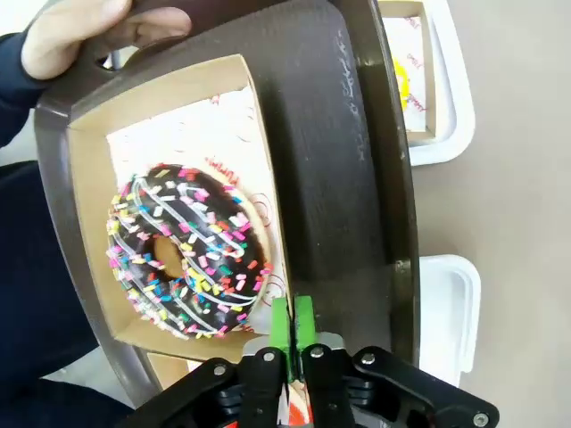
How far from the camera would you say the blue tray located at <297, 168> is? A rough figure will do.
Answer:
I can't spot any blue tray.
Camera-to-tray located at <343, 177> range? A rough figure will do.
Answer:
Its depth is about 16 cm.
